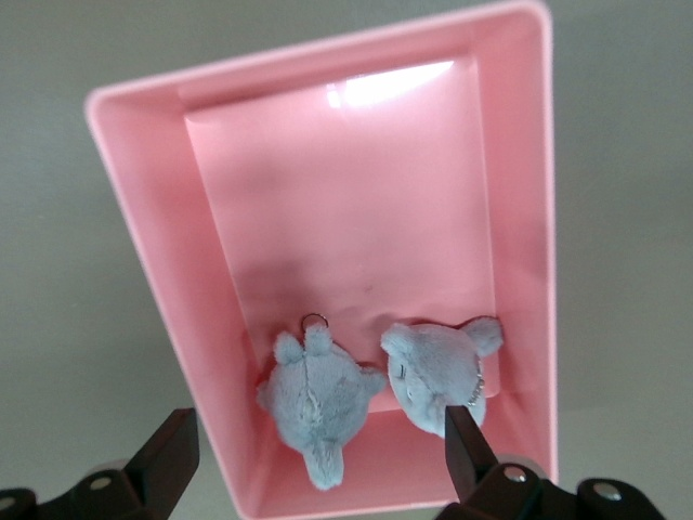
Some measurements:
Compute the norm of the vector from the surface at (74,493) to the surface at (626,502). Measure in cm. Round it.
about 13 cm

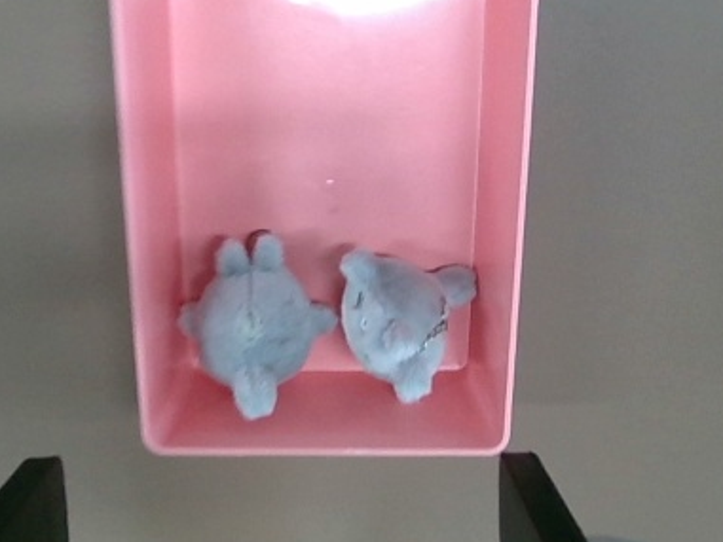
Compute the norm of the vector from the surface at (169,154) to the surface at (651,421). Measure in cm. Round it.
about 43 cm

